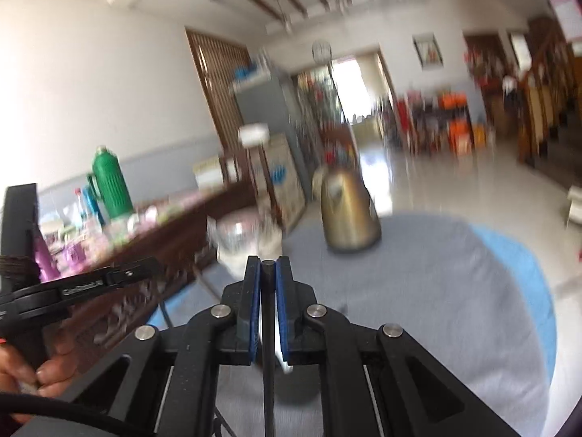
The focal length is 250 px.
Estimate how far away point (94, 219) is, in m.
0.863
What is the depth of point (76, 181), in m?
1.238
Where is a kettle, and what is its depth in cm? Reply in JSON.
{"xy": [348, 214], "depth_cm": 56.3}
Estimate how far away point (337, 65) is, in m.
4.140
